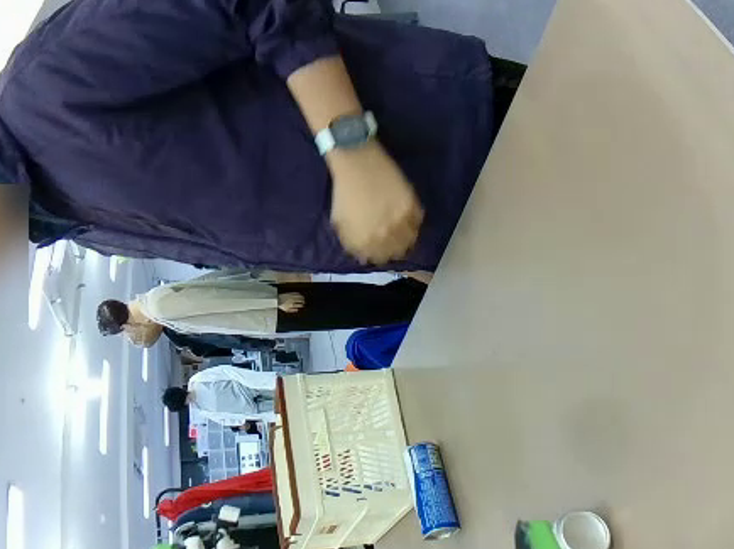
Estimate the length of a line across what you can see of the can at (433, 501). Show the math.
Real size: about 14.0 cm
Opposite edges: (420, 442), (442, 537)
Apparent size = sqrt((442 - 420)^2 + (537 - 442)^2) = 98 px
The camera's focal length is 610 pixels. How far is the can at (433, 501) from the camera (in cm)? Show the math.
Distance = focal length * real size / apparent size = 610 * 14.0 / 98 = 87.1 cm
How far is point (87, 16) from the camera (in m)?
0.555
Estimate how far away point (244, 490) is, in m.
2.367
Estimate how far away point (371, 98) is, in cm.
67.8
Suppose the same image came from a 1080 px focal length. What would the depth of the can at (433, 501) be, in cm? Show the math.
Distance = focal length * real size / apparent size = 1080 * 14.0 / 98 = 154.3 cm
